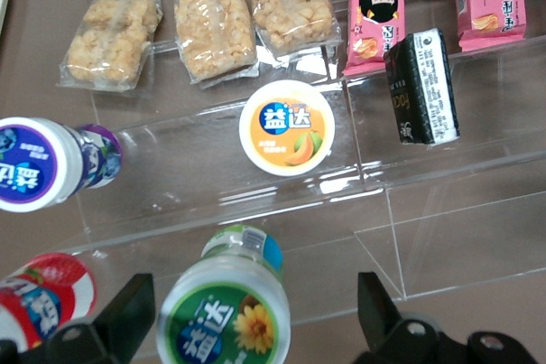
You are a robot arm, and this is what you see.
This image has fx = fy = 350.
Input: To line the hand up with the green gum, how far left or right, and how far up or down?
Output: 0.012 metres left / 0.008 metres down
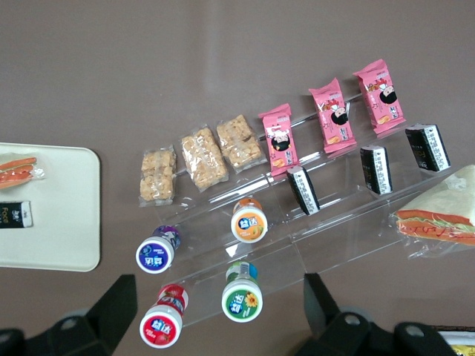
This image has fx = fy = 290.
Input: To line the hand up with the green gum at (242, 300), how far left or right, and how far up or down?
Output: 0.011 metres right / 0.137 metres down
